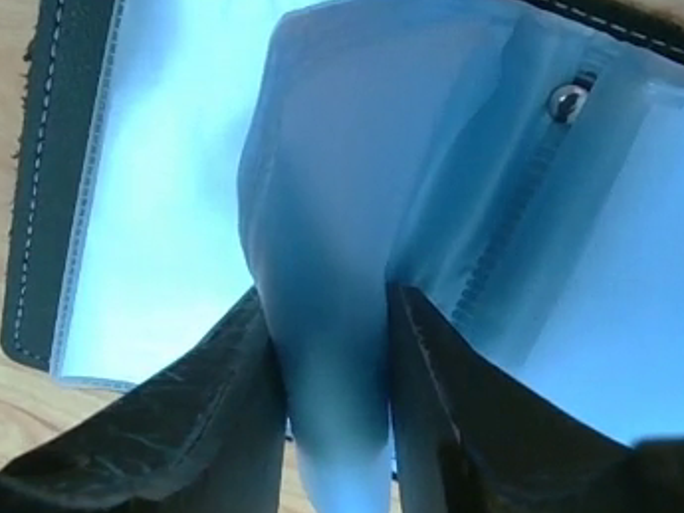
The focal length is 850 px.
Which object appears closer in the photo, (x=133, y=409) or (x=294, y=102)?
(x=133, y=409)

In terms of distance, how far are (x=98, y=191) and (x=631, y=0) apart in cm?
8.9

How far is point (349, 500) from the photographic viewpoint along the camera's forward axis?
147 mm

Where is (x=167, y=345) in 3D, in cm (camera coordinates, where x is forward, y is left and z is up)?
(16.3, 3.3, -1.7)

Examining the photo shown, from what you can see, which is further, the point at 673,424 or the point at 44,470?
the point at 673,424

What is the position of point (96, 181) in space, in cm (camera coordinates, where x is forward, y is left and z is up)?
(14.2, 4.1, 1.3)

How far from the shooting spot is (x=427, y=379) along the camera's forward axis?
0.107 metres

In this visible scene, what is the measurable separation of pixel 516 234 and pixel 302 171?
0.037 m

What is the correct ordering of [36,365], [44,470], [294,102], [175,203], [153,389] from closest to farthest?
1. [44,470]
2. [153,389]
3. [294,102]
4. [175,203]
5. [36,365]

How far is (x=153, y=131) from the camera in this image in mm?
136

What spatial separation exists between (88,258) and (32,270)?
1.2cm

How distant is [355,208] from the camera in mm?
122

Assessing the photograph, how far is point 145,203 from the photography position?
144 millimetres

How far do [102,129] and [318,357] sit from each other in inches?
1.98

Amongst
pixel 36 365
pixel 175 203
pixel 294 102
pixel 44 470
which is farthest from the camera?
pixel 36 365

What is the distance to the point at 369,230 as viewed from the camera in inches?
4.92

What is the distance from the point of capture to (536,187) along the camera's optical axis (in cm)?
12.8

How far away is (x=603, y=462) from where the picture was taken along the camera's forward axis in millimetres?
78

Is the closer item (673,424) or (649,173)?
(649,173)

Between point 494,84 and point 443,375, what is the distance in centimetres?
4.3

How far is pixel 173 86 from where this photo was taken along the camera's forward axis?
131 mm

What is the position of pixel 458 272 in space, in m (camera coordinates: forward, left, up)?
(0.137, -0.019, -0.002)

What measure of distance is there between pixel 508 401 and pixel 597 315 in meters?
0.049
